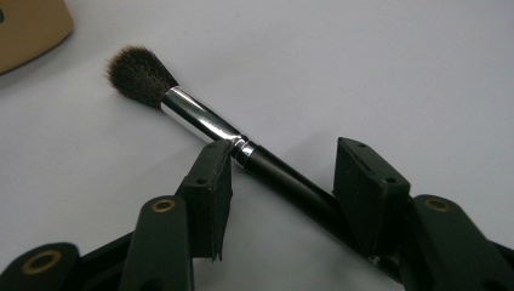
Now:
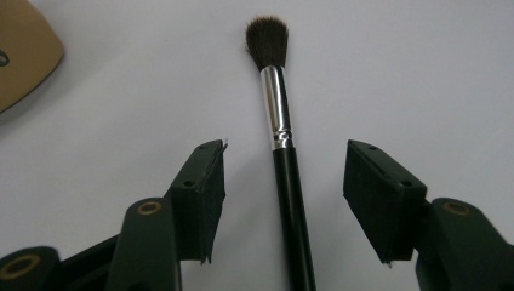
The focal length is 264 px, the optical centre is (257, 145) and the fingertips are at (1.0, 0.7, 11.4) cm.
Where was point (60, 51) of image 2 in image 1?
[69, 27]
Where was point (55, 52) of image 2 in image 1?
[63, 25]
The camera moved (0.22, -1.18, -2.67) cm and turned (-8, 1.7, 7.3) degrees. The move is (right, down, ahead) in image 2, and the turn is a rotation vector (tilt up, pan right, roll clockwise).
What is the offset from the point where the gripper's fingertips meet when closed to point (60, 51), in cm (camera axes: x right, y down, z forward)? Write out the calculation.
In image 1: (69, 27)
Lens distortion: small
Without the rotation = (69, 27) rotated by (8, -1.7, -7.3) degrees = (25, 5)
Shift in y = 5 - 51 = -46 px
Pixels from centre = 5 - 145 = -140 px
Depth = (focal length · move down - pixels from centre · move ahead) / shift = (264 · (-1.18) - (-140) · (-2.67)) / (-46) = (-311.52 - 373.8) / (-46) = -685.32 / (-46) = 14.9 cm
Right of the camera ≈ -11.3 cm
Down from the camera ≈ -5.4 cm
From the fingertips = (right, down, depth) - fingertips = (-11.3, -5.4, 14.9) - (1.0, 0.7, 11.4) = (-12.3, -6.1, 3.5) cm
Would the fingertips close on that exact spot? no
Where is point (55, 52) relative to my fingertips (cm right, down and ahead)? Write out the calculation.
In image 1: (63, 25)
Lens distortion: small
Without the rotation = (63, 25) rotated by (8, -1.7, -7.3) degrees = (18, 3)
Shift in y = 3 - 52 = -49 px
Pixels from centre = 3 - 145 = -142 px
Depth = (focal length · move down - pixels from centre · move ahead) / shift = (264 · (-1.18) - (-142) · (-2.67)) / (-49) = (-311.52 - 379.14) / (-49) = -690.66 / (-49) = 14.1 cm
Right of the camera = (x - centre x) · depth / focal length = (55 - 257) · 14.1 / 264 = -10.8 cm
Down from the camera = (y - centre y) · depth / focal length = (52 - 145) · 14.1 / 264 = -5.0 cm
From the fingertips = (right, down, depth) - fingertips = (-10.8, -5.0, 14.1) - (1.0, 0.7, 11.4) = (-11.8, -5.7, 2.7) cm
Would the fingertips close on that exact spot? no
